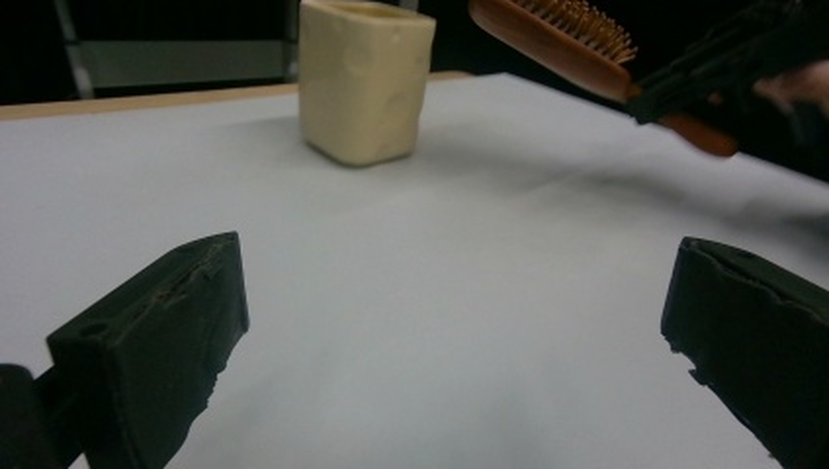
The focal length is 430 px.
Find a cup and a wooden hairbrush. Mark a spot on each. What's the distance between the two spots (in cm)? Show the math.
Cup: at (364, 38), depth ≈ 28.6 cm
Wooden hairbrush: at (560, 32), depth ≈ 31.2 cm
Difference in the image plane ≈ 14.2 cm
Depth difference = 31.2 − 28.6 = 2.6 cm
Distance = √(difference in the image plane² + depth difference²) = √(14.2² + 2.6²) = 14.4 cm
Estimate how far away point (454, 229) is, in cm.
29.1
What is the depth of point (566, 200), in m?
0.356
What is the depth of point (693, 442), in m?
0.178
